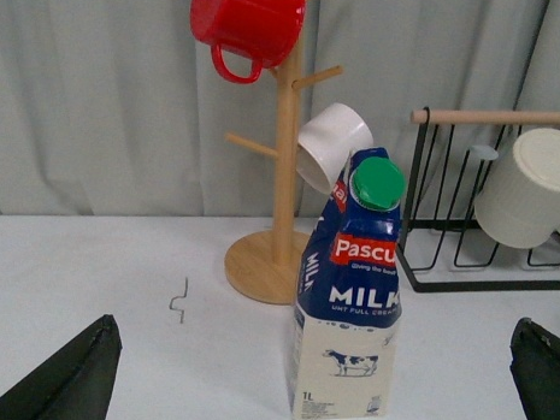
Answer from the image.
On which side, left or right, of the fingers is the milk seen at <348, 285>? Right
What depth does the camera see the milk seen at <348, 285> at? 29.2 centimetres
